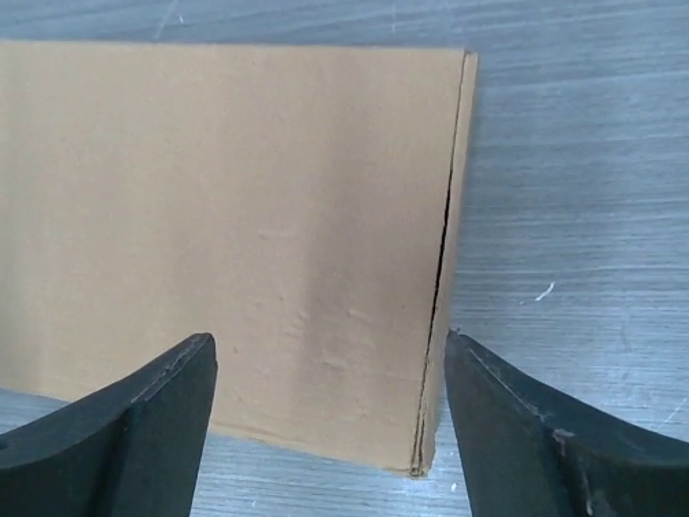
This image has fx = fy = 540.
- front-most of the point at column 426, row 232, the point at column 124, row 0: The point at column 426, row 232.
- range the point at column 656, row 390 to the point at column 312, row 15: 27 centimeters.
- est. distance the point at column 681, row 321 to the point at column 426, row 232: 14 centimeters.
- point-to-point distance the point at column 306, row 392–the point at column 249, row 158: 11 centimeters.
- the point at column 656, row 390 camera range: 26 centimeters.
